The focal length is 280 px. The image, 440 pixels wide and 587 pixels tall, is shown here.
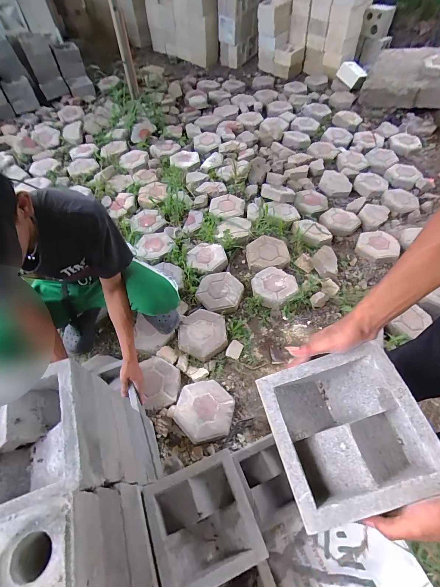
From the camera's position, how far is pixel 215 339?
1.146m

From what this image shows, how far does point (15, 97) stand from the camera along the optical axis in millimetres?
2023

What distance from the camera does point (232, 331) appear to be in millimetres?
1176

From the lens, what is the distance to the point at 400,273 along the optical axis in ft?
1.336

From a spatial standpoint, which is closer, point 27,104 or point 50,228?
point 50,228

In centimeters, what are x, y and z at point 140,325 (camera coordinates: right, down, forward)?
(-32.4, 12.9, 114.8)

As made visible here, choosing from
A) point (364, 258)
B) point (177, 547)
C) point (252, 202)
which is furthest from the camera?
point (252, 202)

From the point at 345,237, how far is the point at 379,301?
129.8 cm

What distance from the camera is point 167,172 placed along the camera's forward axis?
1.816 m

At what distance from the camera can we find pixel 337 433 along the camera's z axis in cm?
40.1

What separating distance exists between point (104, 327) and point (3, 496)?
836mm

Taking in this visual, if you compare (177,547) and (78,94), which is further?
(78,94)

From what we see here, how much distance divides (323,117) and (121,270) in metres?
2.443

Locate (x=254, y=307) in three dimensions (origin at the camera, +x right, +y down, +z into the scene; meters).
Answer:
(0.151, 0.061, 1.244)

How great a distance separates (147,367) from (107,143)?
1638 mm

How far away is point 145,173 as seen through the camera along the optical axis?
5.952ft

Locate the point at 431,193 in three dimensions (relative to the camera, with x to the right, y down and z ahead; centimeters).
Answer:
(138.4, -65.5, 185.3)

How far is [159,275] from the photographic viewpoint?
2.762 ft

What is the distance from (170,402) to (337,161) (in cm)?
195.7

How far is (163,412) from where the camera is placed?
3.311 ft

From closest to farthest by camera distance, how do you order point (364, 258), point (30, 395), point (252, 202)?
point (30, 395)
point (364, 258)
point (252, 202)

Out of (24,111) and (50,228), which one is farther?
(24,111)

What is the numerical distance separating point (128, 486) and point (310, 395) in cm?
40.0
